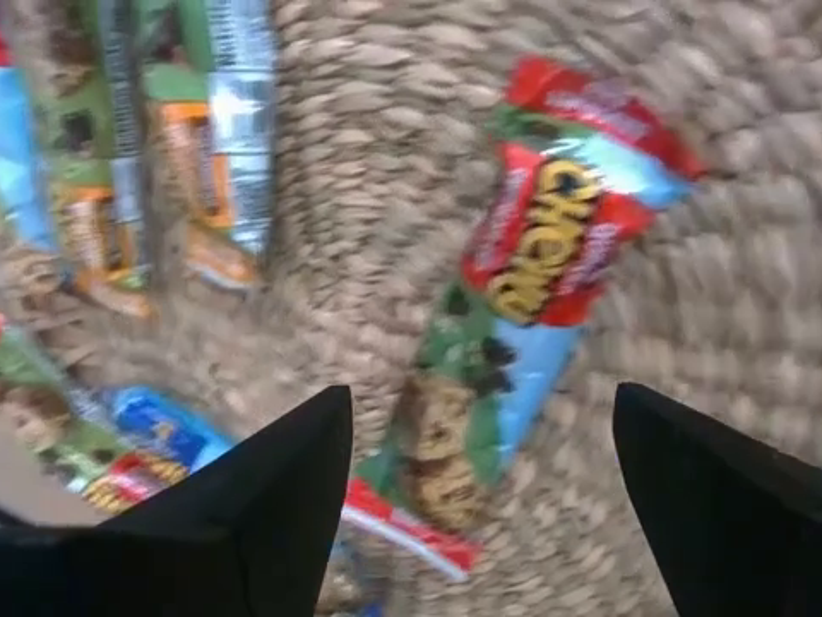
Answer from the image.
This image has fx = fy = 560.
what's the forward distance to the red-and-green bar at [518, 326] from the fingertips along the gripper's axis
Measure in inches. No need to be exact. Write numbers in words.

One inch

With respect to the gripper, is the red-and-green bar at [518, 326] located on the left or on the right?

Right

